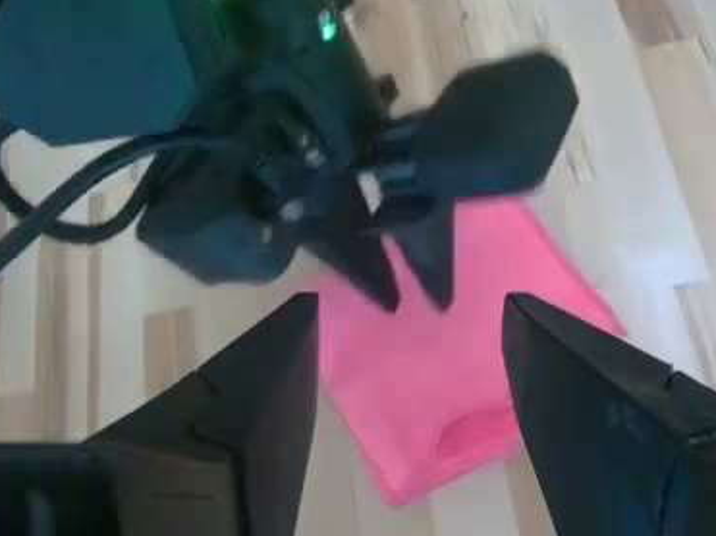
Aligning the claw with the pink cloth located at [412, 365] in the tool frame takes 24 mm right and 158 mm down.
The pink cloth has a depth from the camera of 365 mm.
